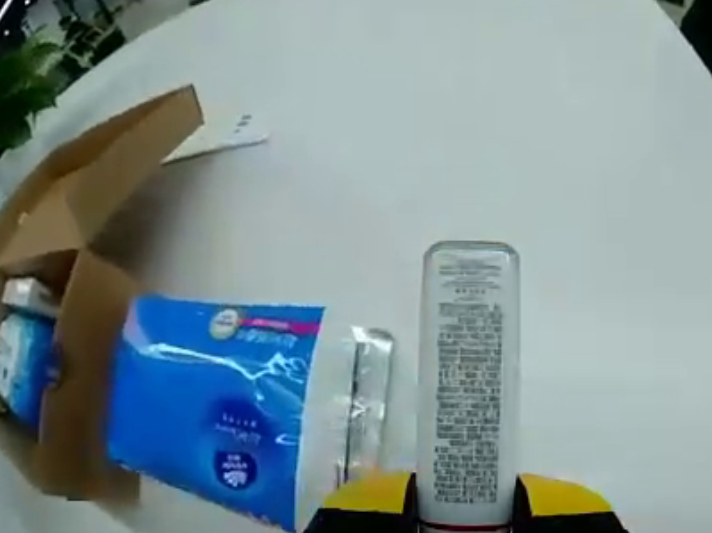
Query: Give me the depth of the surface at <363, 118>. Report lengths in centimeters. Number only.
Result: 29.9
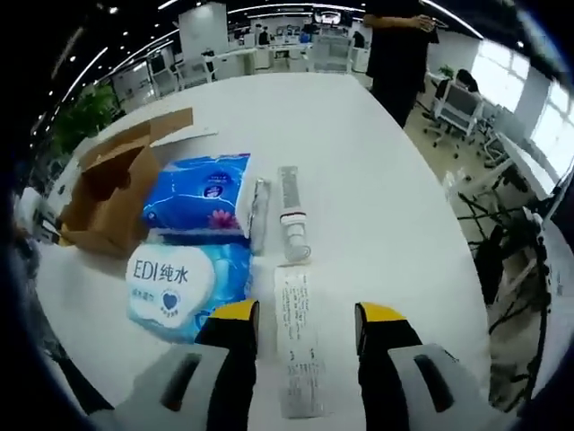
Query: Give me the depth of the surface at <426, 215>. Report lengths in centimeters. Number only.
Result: 24.2
